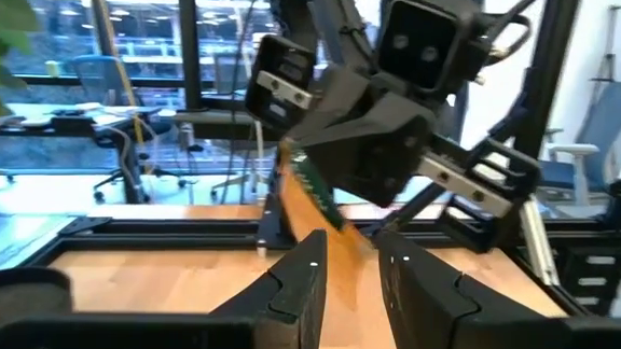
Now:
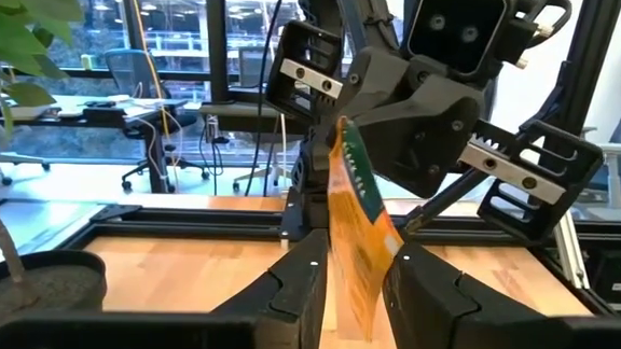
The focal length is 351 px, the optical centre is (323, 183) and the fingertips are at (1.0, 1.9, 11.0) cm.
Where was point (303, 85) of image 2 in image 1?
[278, 96]
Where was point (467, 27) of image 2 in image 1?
[427, 47]
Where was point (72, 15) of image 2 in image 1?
[29, 25]
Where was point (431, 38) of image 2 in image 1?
[394, 56]
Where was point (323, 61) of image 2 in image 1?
[297, 74]
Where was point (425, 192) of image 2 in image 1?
[383, 203]
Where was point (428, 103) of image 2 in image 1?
[383, 121]
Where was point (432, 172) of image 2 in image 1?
[389, 185]
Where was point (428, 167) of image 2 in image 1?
[384, 180]
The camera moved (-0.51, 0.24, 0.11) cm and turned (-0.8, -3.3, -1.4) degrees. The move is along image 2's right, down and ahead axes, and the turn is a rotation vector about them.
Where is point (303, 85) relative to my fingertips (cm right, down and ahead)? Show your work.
In image 1: (278, 96)
Lens distortion: small
With the camera's turn undone = (278, 96) rotated by (0.8, 3.3, 1.4) degrees = (300, 90)
Shift in y = 90 − 85 = 5 px, too small to triangulate
Estimated depth ≈ 23.1 cm
Right of the camera = (x − centre x) × depth / focal length = (303 − 323) × 23.1 / 351 = -1.3 cm
Down from the camera = (y − centre y) × depth / focal length = (85 − 183) × 23.1 / 351 = -6.4 cm
From the fingertips = (right, down, depth) − fingertips = (-1.3, -6.4, 23.1) − (1.0, 1.9, 11.0) = (-2.3, -8.3, 12.1) cm
Between the fingers? no
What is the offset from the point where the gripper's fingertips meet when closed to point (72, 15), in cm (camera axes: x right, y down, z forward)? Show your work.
In image 1: (29, 25)
Lens distortion: small
With the camera's turn undone = (29, 25) rotated by (0.8, 3.3, 1.4) degrees = (64, 20)
Shift in x = 64 − 72 = -8 px, too small to triangulate
Estimated depth ≈ 20.9 cm
Right of the camera ≈ -15.2 cm
Down from the camera ≈ -10.1 cm
From the fingertips = (right, down, depth) − fingertips = (-15.2, -10.1, 20.9) − (1.0, 1.9, 11.0) = (-16.2, -12.0, 9.9) cm
Between the fingers? no
